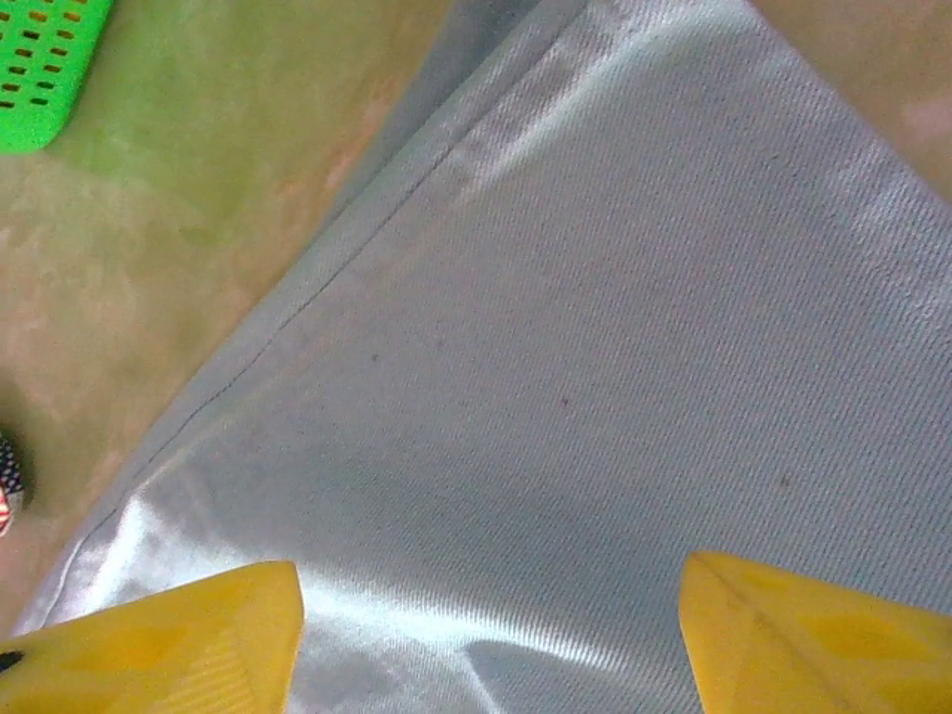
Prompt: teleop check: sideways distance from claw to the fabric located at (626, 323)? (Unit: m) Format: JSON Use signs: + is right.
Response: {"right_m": 0.039}

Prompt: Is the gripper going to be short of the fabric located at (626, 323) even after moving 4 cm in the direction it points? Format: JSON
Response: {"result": true}

